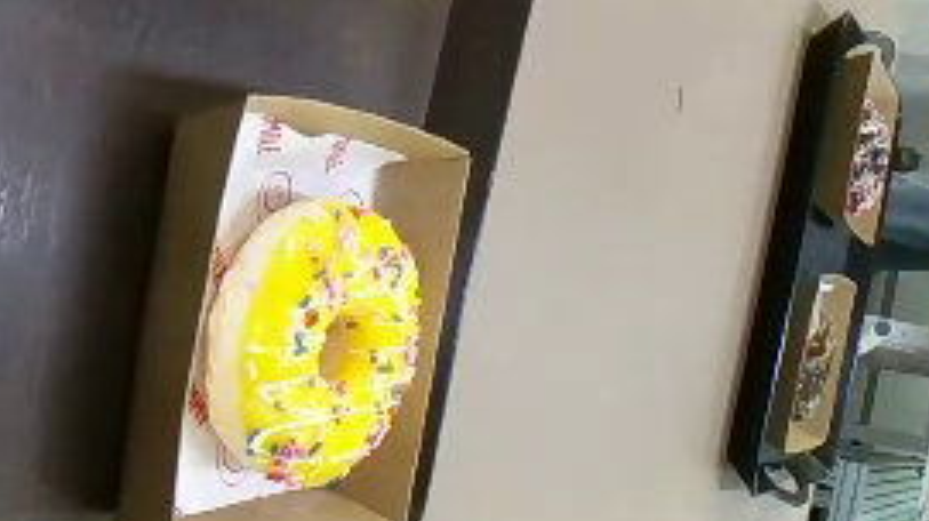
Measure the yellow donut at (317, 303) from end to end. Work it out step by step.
Physical span ≈ 9.3 cm
Endpoints: (310, 200), (310, 485)
Span in pixels = 485 - 200 = 285 px
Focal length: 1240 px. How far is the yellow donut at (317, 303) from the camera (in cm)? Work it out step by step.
Depth = focal length · physical span / span in pixels = 1240 · 9.3 / 285 = 40.5 cm
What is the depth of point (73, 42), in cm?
30.2
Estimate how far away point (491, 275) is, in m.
0.552
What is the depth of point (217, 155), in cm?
33.0
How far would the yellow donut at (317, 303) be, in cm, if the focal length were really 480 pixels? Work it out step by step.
Depth = focal length · physical span / span in pixels = 480 · 9.3 / 285 = 15.7 cm
